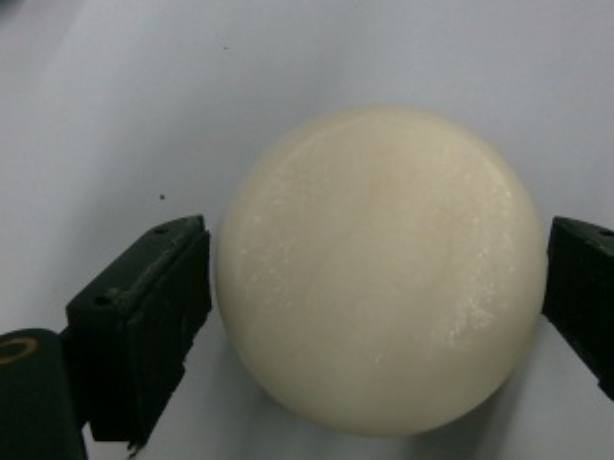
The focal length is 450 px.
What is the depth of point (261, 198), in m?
0.09
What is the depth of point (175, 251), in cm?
8.0
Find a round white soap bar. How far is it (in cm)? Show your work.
Location: (380, 259)
Opposite edges: (216, 271), (545, 271)
Apparent size = 545 - 216 = 329 px
Real size ~ 5.5 cm
Distance = focal length * real size / apparent size = 450 * 5.5 / 329 = 7.5 cm
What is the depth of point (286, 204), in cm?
8.5
